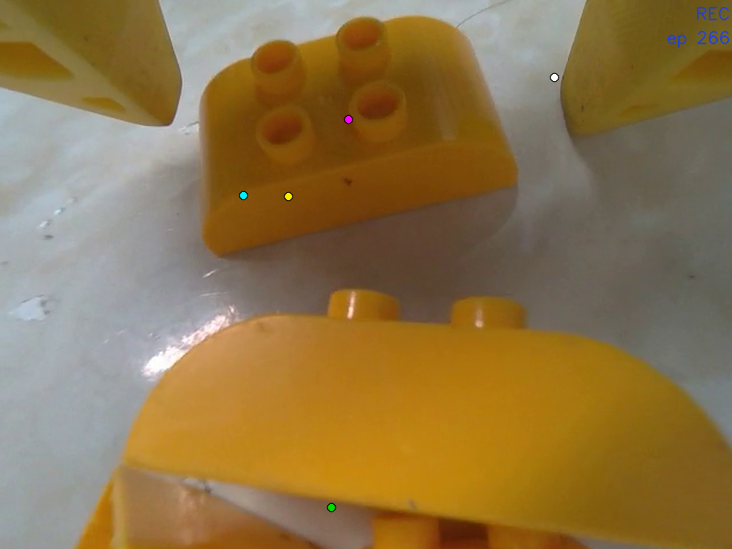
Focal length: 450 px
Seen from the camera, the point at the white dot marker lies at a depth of 3.8 in.
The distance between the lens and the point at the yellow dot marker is 3.1 in.
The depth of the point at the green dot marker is 2.9 in.
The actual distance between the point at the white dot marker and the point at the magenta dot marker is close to 2.0 in.
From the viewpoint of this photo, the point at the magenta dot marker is 3.1 in away.
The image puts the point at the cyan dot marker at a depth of 3.1 in.
